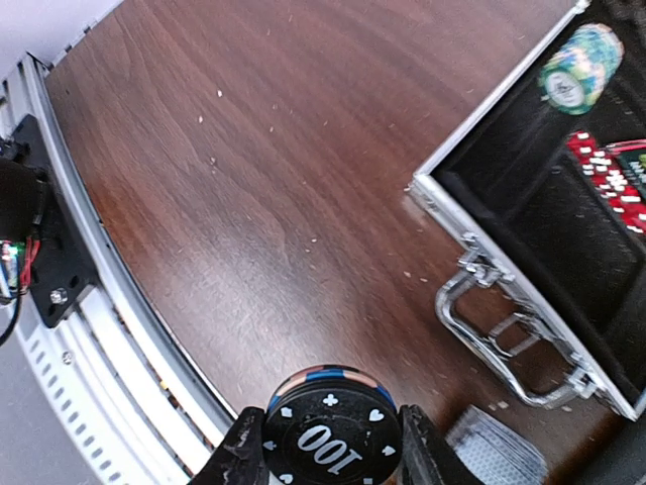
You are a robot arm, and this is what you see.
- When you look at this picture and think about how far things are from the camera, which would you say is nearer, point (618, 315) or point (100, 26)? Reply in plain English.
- Point (618, 315) is nearer the lens.
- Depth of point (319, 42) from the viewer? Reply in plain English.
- It's roughly 21.3 cm from the lens.
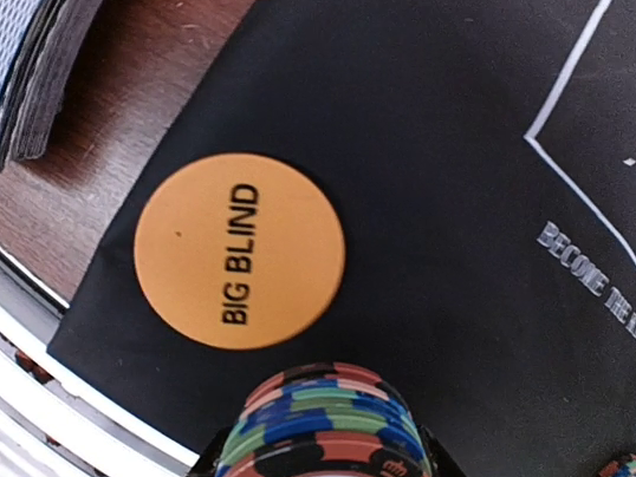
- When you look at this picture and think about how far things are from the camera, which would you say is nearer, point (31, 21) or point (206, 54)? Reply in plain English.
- Point (31, 21) is nearer the lens.
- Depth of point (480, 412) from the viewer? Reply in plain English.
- It's roughly 11.6 cm from the lens.
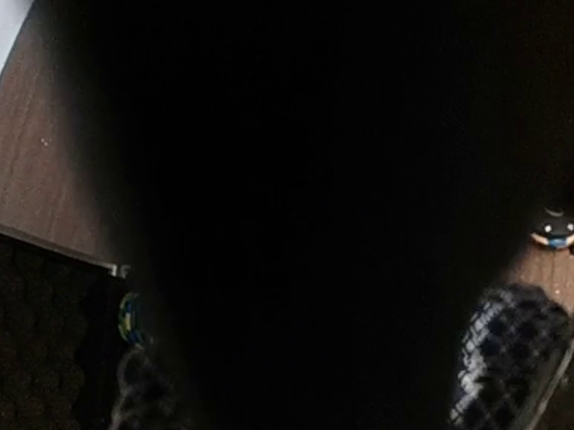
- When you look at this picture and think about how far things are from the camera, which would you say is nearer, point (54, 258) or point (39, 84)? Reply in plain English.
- Point (54, 258) is nearer the lens.
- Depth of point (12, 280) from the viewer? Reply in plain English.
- It's roughly 24.4 cm from the lens.
